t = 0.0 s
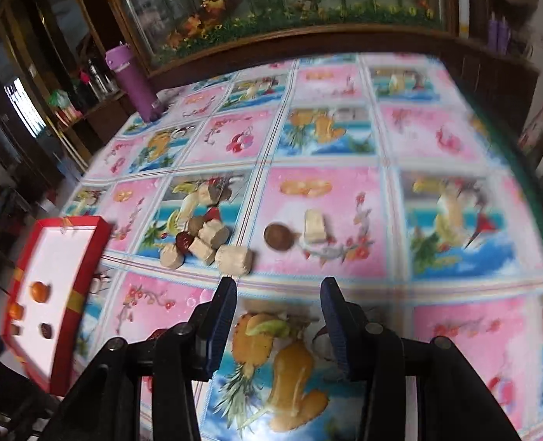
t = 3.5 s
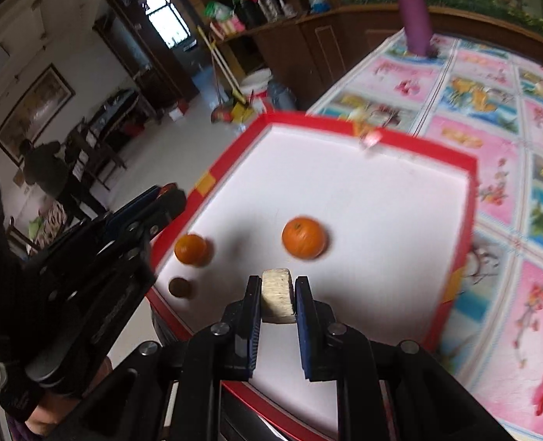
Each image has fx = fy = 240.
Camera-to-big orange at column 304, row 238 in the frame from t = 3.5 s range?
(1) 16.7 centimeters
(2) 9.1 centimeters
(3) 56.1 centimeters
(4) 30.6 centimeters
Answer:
(1) 16.7 centimeters
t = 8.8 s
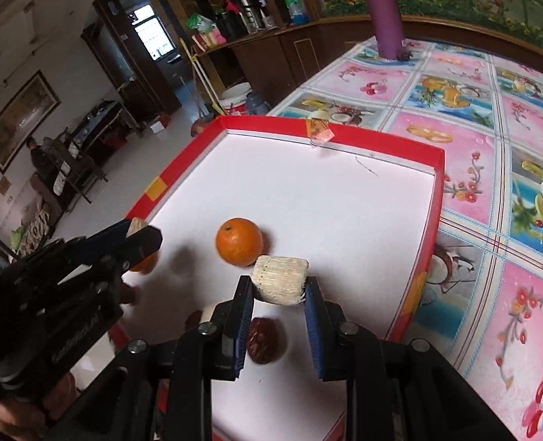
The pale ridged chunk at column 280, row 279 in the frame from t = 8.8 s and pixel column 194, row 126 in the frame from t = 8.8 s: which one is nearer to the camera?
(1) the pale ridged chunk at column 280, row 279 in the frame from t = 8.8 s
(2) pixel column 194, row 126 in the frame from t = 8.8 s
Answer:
(1) the pale ridged chunk at column 280, row 279 in the frame from t = 8.8 s
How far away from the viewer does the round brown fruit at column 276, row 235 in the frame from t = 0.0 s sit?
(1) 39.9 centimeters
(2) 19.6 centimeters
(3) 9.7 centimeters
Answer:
(2) 19.6 centimeters
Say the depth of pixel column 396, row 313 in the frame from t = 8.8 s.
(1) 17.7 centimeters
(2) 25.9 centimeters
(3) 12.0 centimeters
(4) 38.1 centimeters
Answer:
(3) 12.0 centimeters
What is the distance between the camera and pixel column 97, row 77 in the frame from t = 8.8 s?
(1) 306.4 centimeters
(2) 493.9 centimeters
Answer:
(1) 306.4 centimeters
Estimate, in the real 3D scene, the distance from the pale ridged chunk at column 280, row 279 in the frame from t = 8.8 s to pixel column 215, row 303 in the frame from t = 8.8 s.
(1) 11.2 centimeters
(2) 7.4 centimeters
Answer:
(2) 7.4 centimeters
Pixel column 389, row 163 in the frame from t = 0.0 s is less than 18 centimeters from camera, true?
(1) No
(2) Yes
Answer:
(1) No
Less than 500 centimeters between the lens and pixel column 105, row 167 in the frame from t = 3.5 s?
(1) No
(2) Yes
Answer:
(2) Yes
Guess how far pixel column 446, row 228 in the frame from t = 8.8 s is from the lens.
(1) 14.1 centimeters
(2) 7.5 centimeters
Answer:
(1) 14.1 centimeters
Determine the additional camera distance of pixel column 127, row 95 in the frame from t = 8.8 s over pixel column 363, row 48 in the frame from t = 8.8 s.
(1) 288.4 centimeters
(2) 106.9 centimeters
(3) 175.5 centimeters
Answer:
(1) 288.4 centimeters
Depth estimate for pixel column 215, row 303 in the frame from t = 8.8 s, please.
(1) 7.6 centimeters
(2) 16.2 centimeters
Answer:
(2) 16.2 centimeters
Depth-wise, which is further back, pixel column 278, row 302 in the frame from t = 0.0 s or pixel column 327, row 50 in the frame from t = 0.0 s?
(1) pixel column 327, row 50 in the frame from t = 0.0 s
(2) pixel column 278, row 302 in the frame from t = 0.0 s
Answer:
(1) pixel column 327, row 50 in the frame from t = 0.0 s
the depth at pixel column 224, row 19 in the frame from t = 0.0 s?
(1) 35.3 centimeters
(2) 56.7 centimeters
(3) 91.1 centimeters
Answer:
(3) 91.1 centimeters
